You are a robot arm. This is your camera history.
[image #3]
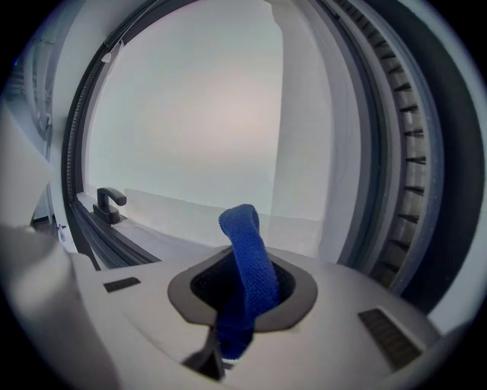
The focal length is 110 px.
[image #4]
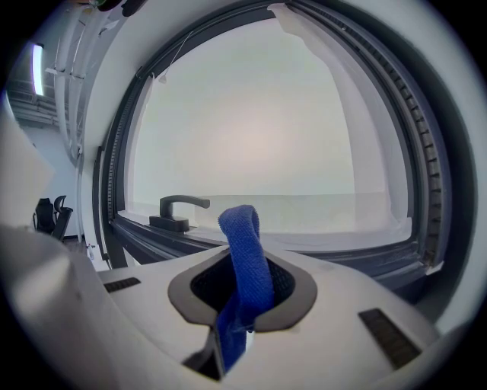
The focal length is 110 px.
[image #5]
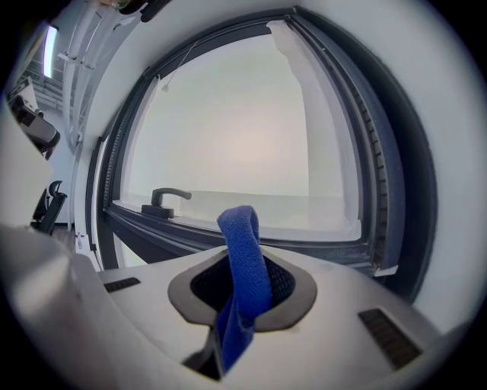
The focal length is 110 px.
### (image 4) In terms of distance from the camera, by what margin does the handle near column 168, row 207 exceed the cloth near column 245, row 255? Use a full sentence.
Along the viewing axis, the handle near column 168, row 207 lies beyond the cloth near column 245, row 255 by 5.1 inches.

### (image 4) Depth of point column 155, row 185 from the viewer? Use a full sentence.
From where the picture was taken, point column 155, row 185 is about 10.5 inches away.

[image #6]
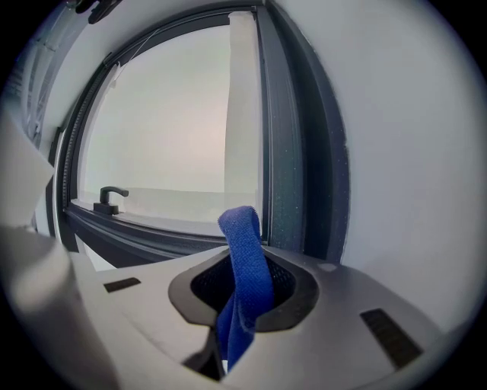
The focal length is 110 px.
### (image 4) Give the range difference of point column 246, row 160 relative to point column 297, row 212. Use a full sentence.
Relative to point column 297, row 212, point column 246, row 160 is further back by 1.0 inches.

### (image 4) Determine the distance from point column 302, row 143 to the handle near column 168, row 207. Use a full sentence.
The actual distance between point column 302, row 143 and the handle near column 168, row 207 is close to 10.1 inches.

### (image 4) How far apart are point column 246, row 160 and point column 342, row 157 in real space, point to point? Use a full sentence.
From point column 246, row 160 to point column 342, row 157 it is 5.3 inches.

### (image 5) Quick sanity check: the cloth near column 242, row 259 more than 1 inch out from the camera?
yes

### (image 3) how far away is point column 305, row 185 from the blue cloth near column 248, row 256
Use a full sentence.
The segment joining the blue cloth near column 248, row 256 and point column 305, row 185 has a length of 3.0 inches.

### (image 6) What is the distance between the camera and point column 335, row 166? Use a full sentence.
The range from the camera to point column 335, row 166 is 3.0 inches.

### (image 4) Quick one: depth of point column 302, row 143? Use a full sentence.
The camera is separated from point column 302, row 143 by 5.5 inches.

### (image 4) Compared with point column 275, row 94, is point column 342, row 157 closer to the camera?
yes

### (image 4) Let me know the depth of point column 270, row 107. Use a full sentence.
The range from the camera to point column 270, row 107 is 6.1 inches.

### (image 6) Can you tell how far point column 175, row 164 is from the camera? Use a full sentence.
The camera sees point column 175, row 164 at a depth of 7.4 inches.

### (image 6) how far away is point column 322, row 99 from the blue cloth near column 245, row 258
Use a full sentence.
In the real scene, the blue cloth near column 245, row 258 and point column 322, row 99 are separated by 5.9 inches, point to point.

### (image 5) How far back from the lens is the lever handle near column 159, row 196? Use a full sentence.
The estimated depth of the lever handle near column 159, row 196 from the camera is 9.1 inches.

